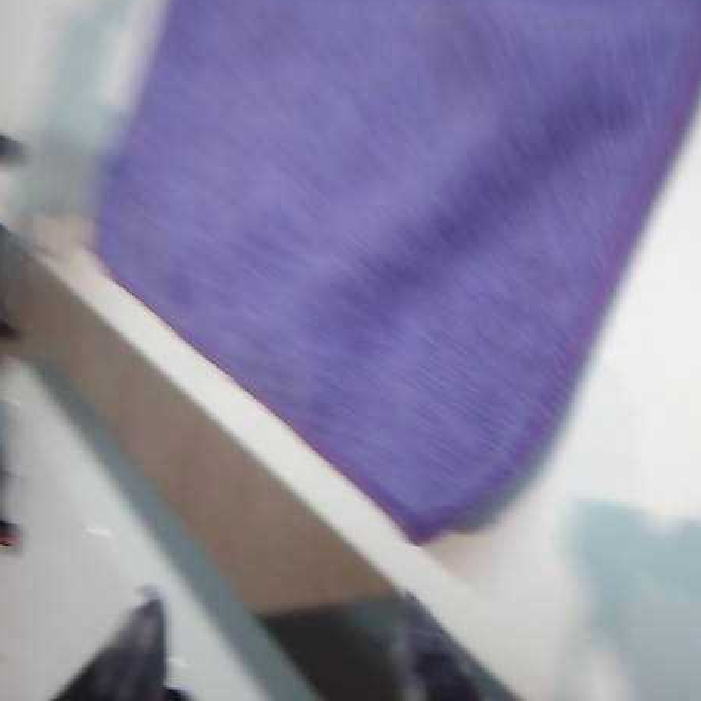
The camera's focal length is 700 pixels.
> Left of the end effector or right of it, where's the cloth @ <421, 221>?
right
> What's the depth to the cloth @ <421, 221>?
0.209m
